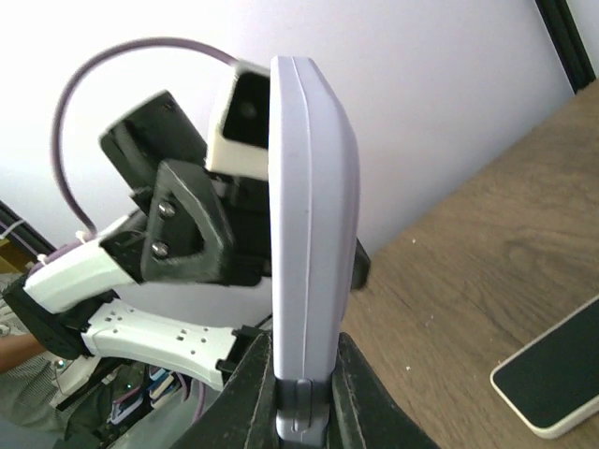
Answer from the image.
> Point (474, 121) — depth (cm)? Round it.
74
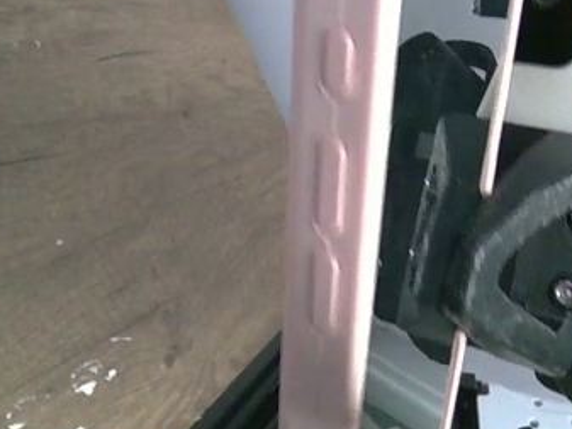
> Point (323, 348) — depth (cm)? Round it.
9
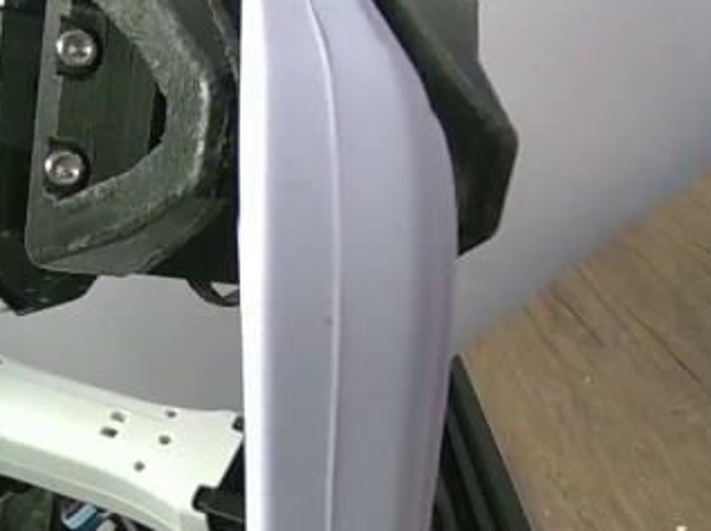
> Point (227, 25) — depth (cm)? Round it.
13
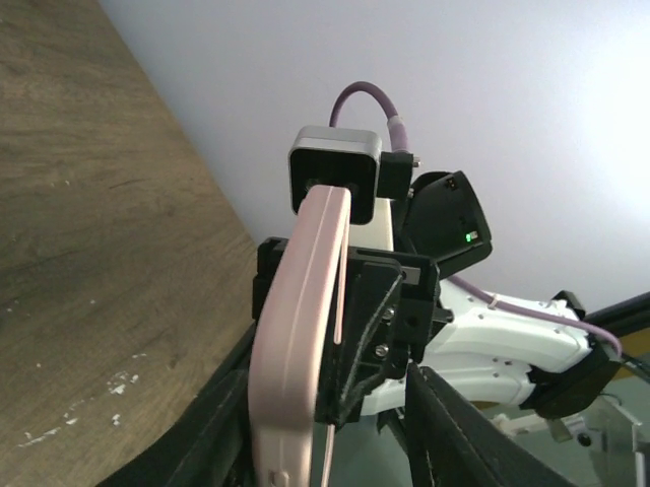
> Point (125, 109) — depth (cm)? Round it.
57
